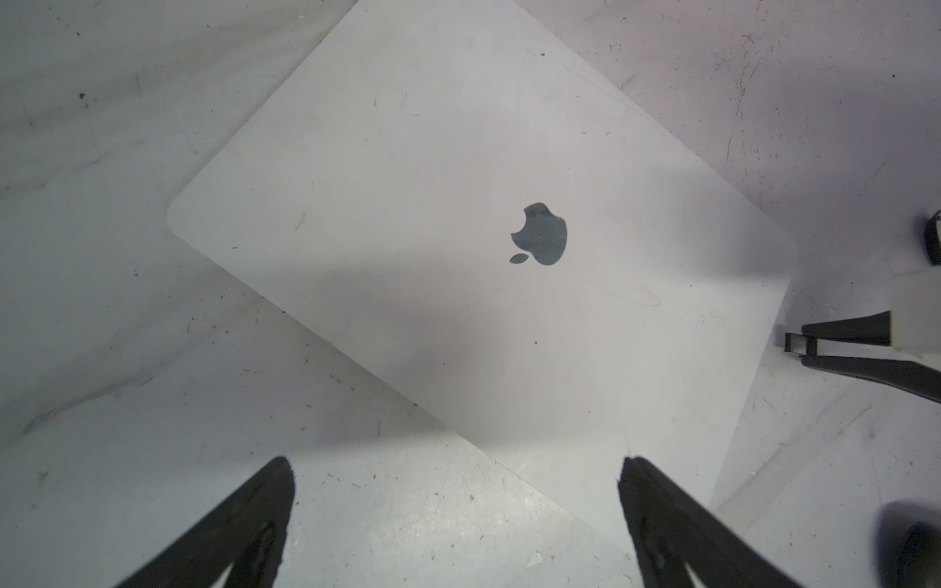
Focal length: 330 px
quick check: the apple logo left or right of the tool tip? Right.
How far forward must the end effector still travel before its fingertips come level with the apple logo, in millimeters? 111 millimetres.
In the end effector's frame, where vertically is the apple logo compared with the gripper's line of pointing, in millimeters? Up: 30 millimetres.
